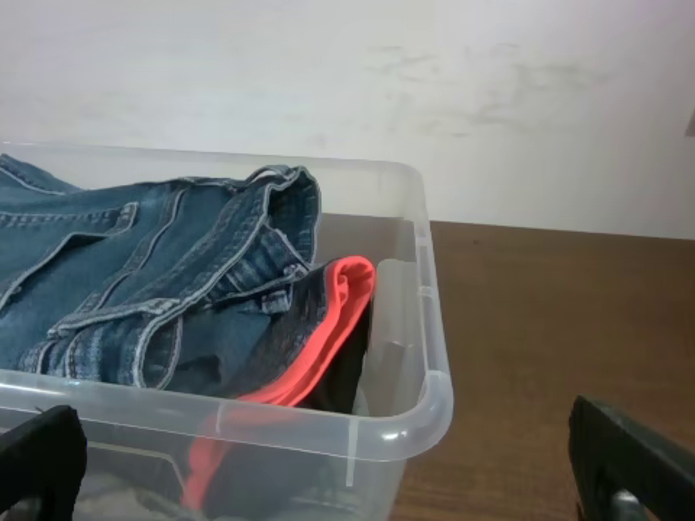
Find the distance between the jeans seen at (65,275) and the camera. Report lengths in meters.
Maybe 0.250m.

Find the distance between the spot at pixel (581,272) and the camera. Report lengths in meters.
Maybe 0.525m.

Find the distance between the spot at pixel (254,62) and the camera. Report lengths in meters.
Maybe 0.553m.

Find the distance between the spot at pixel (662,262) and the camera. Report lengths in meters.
Maybe 0.556m.

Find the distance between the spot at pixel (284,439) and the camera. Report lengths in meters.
Maybe 0.139m.

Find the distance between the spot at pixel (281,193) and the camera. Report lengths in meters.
Maybe 0.328m.

